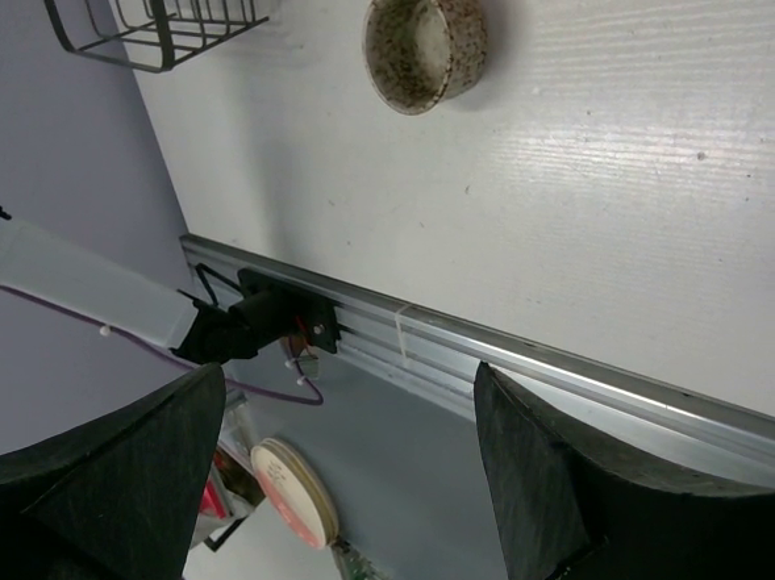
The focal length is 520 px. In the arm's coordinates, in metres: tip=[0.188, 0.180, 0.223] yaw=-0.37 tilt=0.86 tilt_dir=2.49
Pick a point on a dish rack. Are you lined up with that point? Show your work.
Dish rack: pixel (163, 33)
Spot straight below the gripper: (672, 174)
Offset right in the image ≈ -0.307 m
Offset up in the image ≈ 0.042 m
Image right, in the arm's axes = (cos(yaw), sin(yaw)) = (cos(-0.37), sin(-0.37)) = (0.932, -0.362)
Image up, in the arm's axes = (-sin(yaw), cos(yaw)) = (0.362, 0.932)
Move = offset right × image right + offset up × image up = -0.307 × (0.932, -0.362) + 0.042 × (0.362, 0.932) = (-0.271, 0.150) m
Goal = tip + move = (0.188, 0.180) + (-0.271, 0.150) = (-0.083, 0.330) m
Length of the move = √((-0.271)² + 0.150²) = 0.310 m
Lined up (within 0.02 m)? 0.310 ≥ 0.02, so no
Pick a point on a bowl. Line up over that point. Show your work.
Bowl: pixel (424, 45)
Spot straight below the gripper: (672, 174)
Offset right in the image ≈ -0.166 m
Offset up in the image ≈ 0.038 m
Image right, in the arm's axes = (cos(yaw), sin(yaw)) = (cos(-0.37), sin(-0.37)) = (0.932, -0.362)
Image up, in the arm's axes = (-sin(yaw), cos(yaw)) = (0.362, 0.932)
Move = offset right × image right + offset up × image up = -0.166 × (0.932, -0.362) + 0.038 × (0.362, 0.932) = (-0.141, 0.096) m
Goal = tip + move = (0.188, 0.180) + (-0.141, 0.096) = (0.047, 0.276) m
Length of the move = √((-0.141)² + 0.096²) = 0.171 m
Already lined up (within 0.02 m)? 0.171 ≥ 0.02, so no
